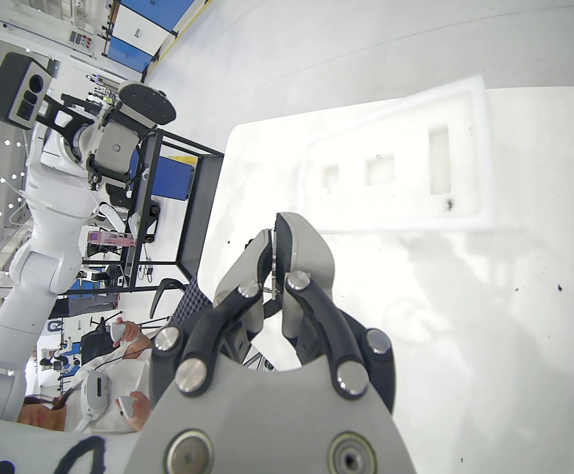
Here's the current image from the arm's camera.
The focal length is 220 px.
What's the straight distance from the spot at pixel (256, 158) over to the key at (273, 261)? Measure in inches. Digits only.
22.2
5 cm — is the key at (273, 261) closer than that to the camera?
no
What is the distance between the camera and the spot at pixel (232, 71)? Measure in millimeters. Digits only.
1955
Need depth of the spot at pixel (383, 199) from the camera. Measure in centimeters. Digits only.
34.0
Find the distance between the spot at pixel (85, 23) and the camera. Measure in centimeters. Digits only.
359.3
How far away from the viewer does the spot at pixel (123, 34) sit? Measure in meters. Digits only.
3.547
